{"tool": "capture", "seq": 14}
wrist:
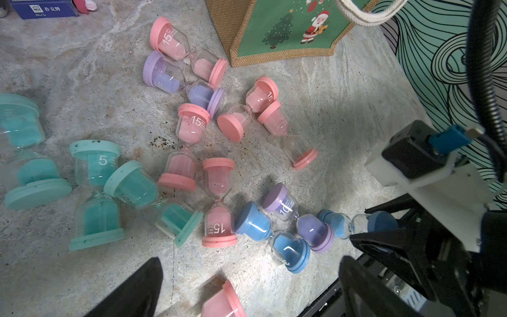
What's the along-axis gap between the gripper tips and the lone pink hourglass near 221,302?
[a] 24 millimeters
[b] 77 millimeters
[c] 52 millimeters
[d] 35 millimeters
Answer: [c] 52 millimeters
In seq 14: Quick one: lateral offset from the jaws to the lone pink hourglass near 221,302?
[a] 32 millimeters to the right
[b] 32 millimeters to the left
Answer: [b] 32 millimeters to the left
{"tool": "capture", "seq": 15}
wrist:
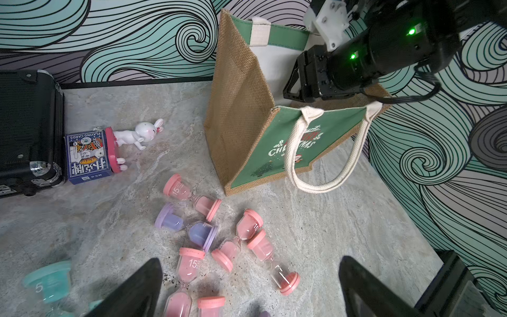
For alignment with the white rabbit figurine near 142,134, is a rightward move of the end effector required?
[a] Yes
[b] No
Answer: [b] No
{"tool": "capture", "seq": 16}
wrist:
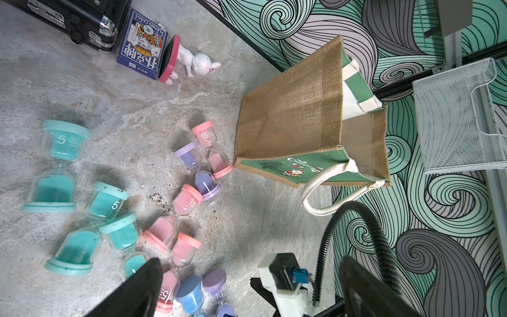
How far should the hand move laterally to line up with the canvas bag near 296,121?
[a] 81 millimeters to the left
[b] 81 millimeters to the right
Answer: [b] 81 millimeters to the right
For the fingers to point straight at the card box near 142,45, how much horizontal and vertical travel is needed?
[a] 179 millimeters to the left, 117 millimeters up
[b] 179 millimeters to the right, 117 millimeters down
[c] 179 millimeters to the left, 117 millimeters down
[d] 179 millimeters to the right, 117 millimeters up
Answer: [a] 179 millimeters to the left, 117 millimeters up
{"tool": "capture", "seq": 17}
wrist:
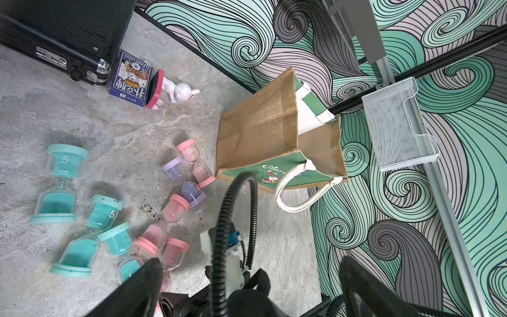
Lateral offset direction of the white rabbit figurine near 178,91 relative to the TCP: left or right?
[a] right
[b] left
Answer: [b] left
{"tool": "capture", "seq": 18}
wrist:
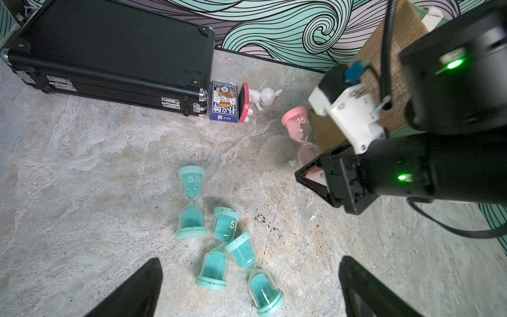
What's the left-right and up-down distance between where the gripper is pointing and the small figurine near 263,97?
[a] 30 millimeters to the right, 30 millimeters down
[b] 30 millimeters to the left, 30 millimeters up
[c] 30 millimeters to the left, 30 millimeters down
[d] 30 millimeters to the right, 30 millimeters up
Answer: [d] 30 millimeters to the right, 30 millimeters up
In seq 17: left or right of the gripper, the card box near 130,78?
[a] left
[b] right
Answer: [a] left
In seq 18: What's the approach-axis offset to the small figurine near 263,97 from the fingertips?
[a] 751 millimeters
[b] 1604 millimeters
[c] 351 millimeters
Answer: [c] 351 millimeters
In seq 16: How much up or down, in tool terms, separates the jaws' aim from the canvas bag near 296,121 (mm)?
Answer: 9 millimeters up.
